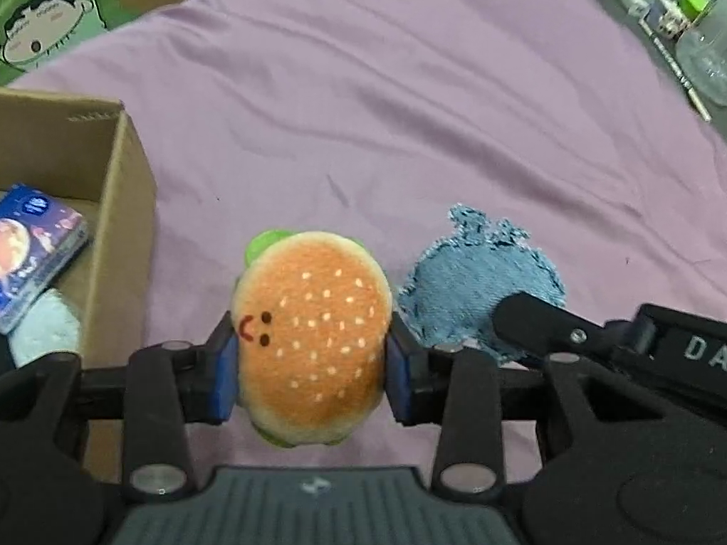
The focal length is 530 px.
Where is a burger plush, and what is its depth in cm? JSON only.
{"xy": [312, 336], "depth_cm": 12.2}
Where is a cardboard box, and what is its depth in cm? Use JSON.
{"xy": [120, 179], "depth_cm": 19.5}
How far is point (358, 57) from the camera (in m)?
0.356
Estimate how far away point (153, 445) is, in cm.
6.8
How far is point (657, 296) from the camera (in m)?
0.328
